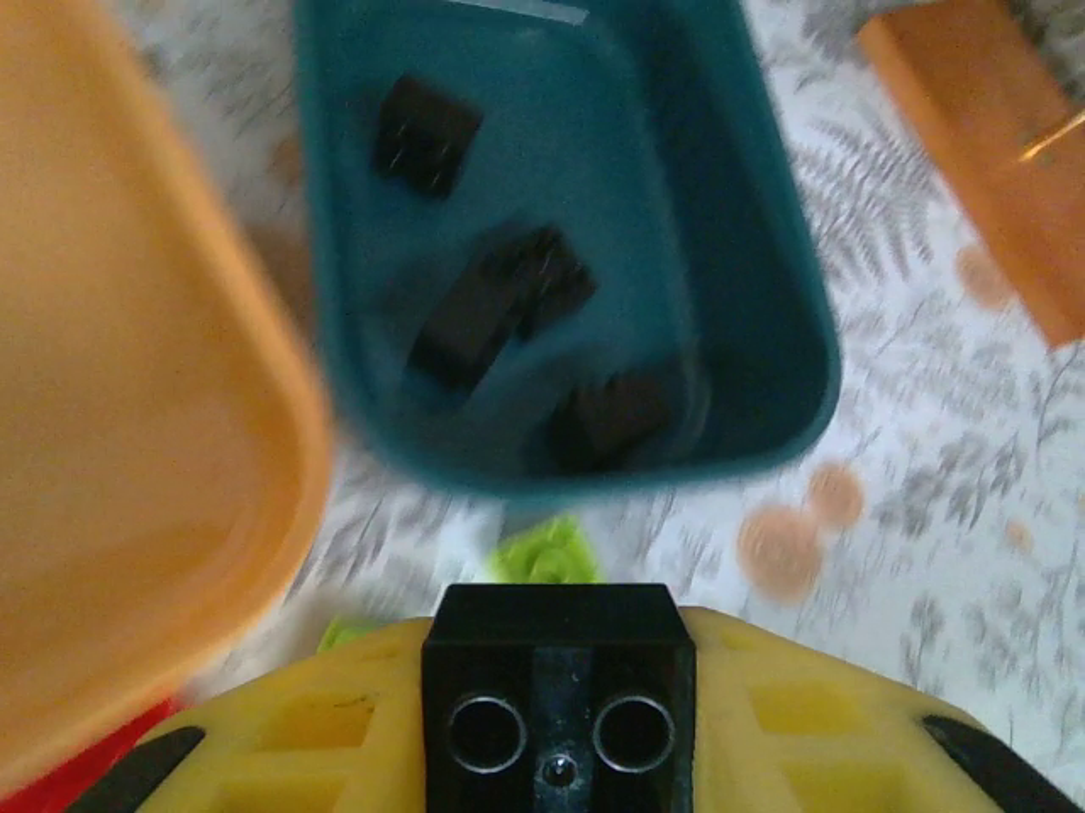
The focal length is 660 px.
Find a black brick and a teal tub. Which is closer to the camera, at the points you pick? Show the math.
Black brick: pixel (560, 651), depth ≈ 6.5 cm
Teal tub: pixel (611, 170), depth ≈ 28.8 cm
Depths: 6.5 < 28.8
Closer to the camera: black brick
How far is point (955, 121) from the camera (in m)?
0.367
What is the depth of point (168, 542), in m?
0.192
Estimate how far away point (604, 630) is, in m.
0.068
